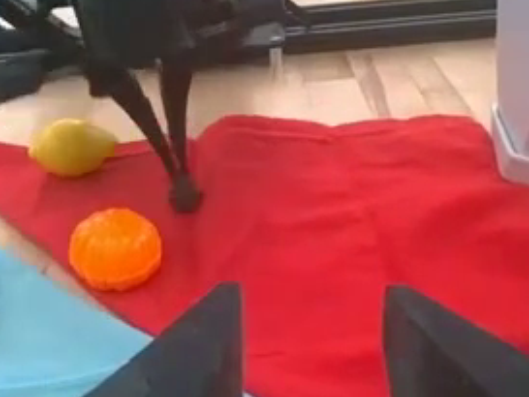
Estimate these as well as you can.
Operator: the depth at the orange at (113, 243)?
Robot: 0.364 meters
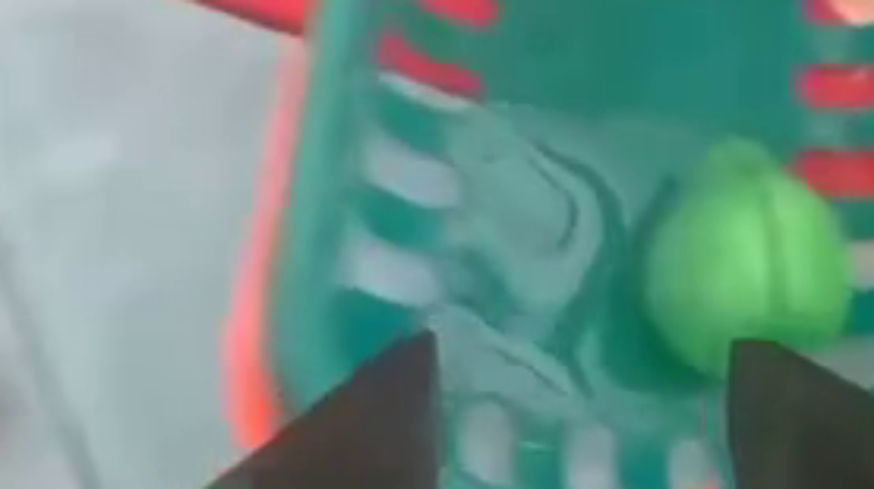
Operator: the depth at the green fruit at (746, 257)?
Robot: 0.234 meters
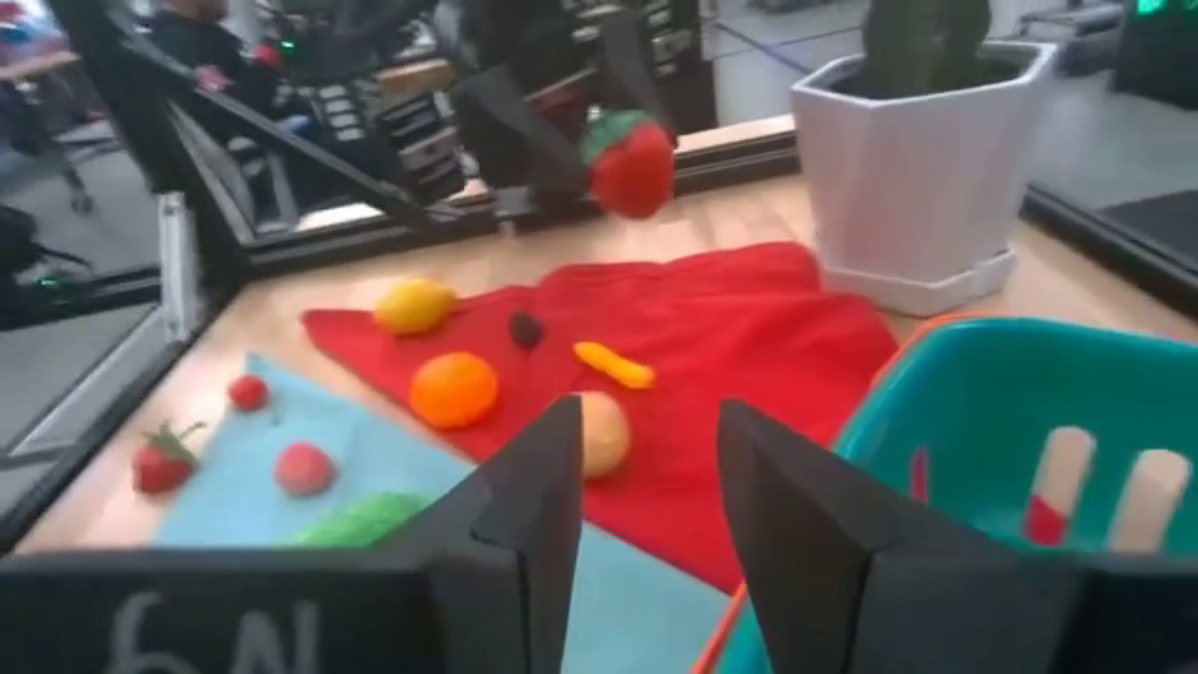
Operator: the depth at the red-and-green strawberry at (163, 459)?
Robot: 0.381 meters
